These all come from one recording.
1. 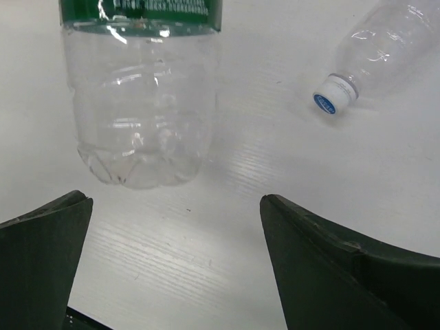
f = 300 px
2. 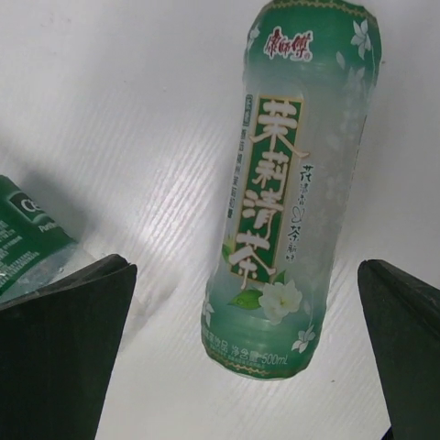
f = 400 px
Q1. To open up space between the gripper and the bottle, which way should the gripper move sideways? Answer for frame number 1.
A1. left

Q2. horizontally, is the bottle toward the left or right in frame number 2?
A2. right

